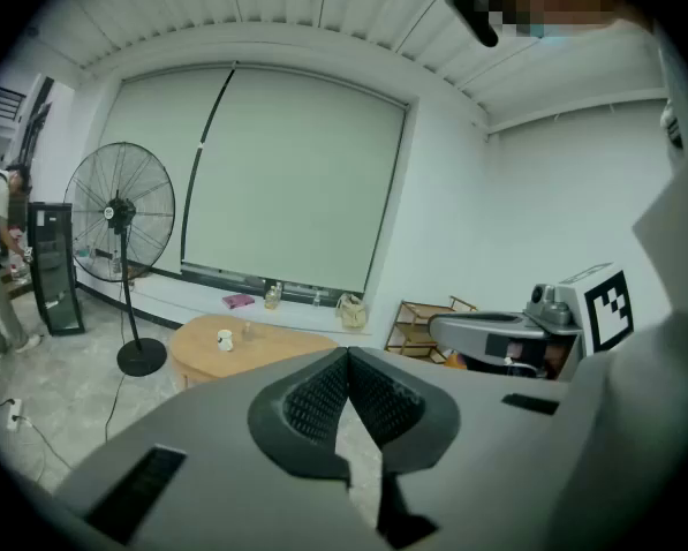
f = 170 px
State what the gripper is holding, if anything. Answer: The gripper isn't holding anything.
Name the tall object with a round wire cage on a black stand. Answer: It is a pedestal fan.
Range to the small white container @ [222, 340]? Answer: Approx. 0.68 meters
How far does point [468, 228] lie from the point of view of this shot? Answer: Approx. 1.51 meters
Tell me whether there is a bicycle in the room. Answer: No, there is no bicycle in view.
